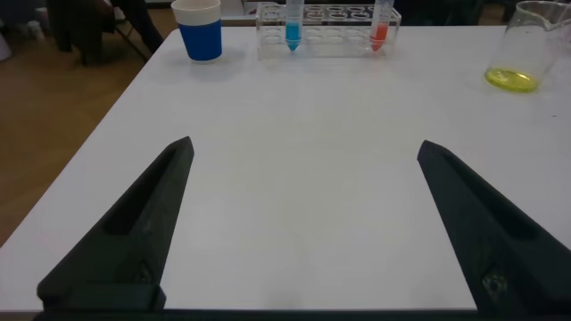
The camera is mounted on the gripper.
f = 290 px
Question: Between the spot at x=160, y=30 and the spot at x=29, y=236, which is at greater depth?
(a) the spot at x=160, y=30
(b) the spot at x=29, y=236
Answer: a

Question: Between the spot at x=436, y=267 and the spot at x=294, y=120, which is at greater depth?
(a) the spot at x=294, y=120
(b) the spot at x=436, y=267
Answer: a

Question: Between the spot at x=211, y=185 and the spot at x=394, y=234, which is at greater depth?
(a) the spot at x=211, y=185
(b) the spot at x=394, y=234
Answer: a

